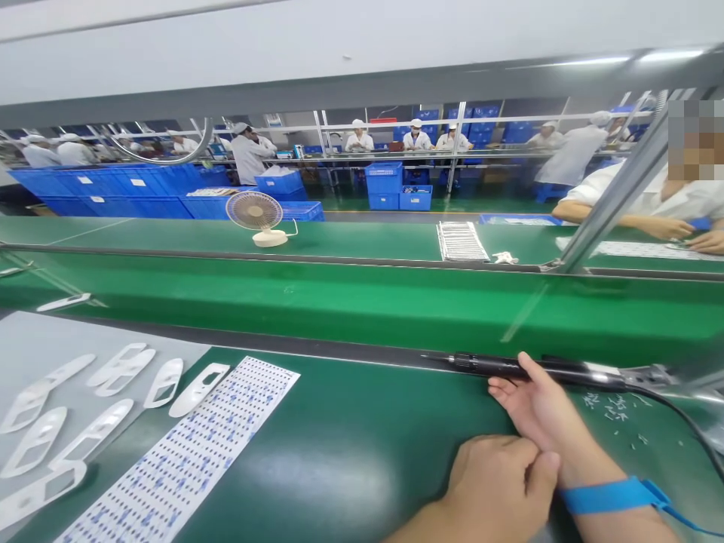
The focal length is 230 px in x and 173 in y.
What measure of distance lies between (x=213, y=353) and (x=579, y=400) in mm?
604

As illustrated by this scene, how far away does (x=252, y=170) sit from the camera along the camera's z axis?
381.7 cm

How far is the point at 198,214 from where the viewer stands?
8.311 ft

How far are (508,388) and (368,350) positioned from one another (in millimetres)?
223

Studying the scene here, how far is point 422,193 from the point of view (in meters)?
3.322

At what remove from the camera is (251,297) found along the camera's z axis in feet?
1.967

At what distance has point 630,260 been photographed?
598 millimetres

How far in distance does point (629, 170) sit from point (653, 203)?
2.281 ft

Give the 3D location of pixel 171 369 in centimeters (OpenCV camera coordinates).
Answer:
(-32.8, 22.6, 44.3)

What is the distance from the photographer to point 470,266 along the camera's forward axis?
1.976 feet

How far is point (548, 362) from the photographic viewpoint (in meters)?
0.316

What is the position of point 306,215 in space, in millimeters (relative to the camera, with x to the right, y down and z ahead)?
(-485, -668, 2143)

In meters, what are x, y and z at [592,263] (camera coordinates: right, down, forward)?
(0.658, -0.031, 0.601)

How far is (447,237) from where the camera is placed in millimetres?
747

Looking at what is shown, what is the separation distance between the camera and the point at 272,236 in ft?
2.821

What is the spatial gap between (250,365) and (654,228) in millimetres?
1192

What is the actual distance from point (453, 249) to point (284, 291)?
1.621 ft
